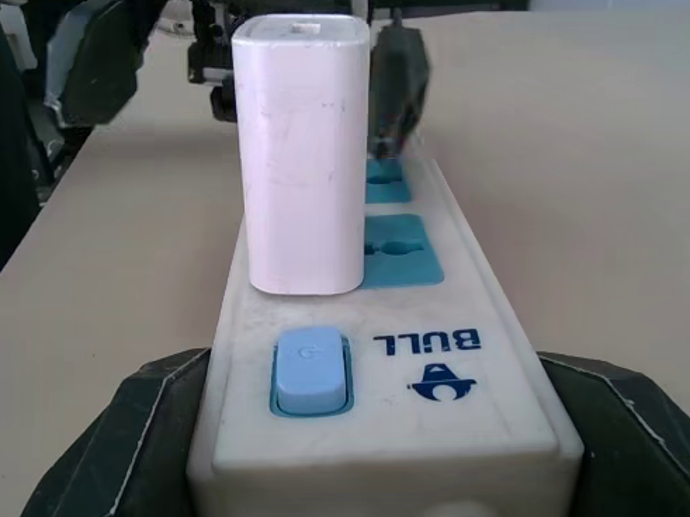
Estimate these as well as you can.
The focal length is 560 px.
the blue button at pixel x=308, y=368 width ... 1 cm
